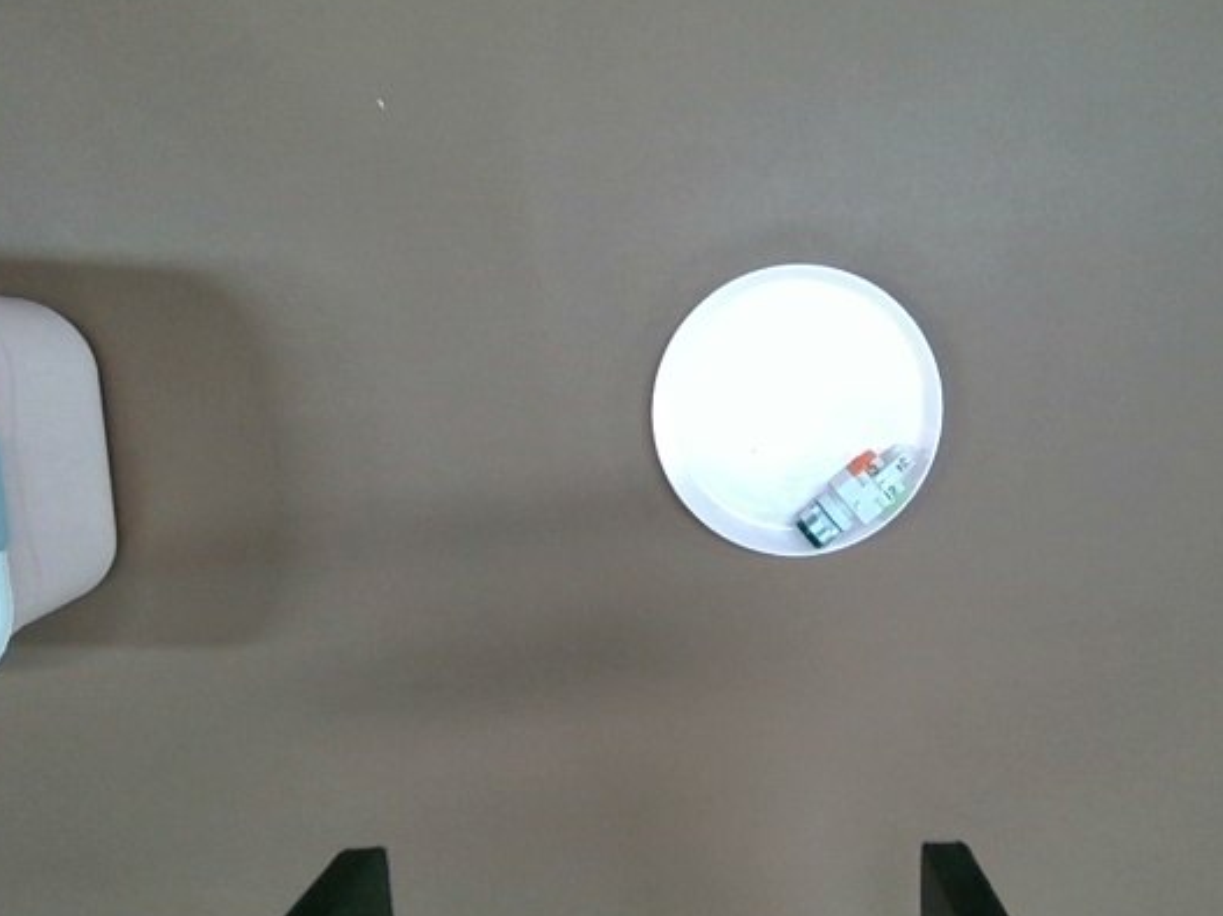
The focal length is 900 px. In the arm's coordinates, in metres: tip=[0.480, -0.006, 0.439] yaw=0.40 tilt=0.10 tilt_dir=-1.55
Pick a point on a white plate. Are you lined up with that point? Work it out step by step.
White plate: at (770, 380)
Where the gripper would land: (717, 487)
Gap right in the image ≈ 0.035 m
Gap up in the image ≈ 0.070 m
Image right, in the arm's axes = (cos(yaw), sin(yaw)) = (cos(0.40), sin(0.40)) = (0.921, 0.389)
Image up, in the arm's axes = (-sin(yaw), cos(yaw)) = (-0.389, 0.921)
Move = gap right × image right + gap up × image up = 0.035 × (0.921, 0.389) + 0.070 × (-0.389, 0.921) = (0.005, 0.078) m
New position = tip + move = (0.480, -0.006) + (0.005, 0.078) = (0.485, 0.072) m
Length of the move = √(0.005² + 0.078²) = 0.078 m
Lined up (within 0.02 m)? 0.078 ≥ 0.02, so no
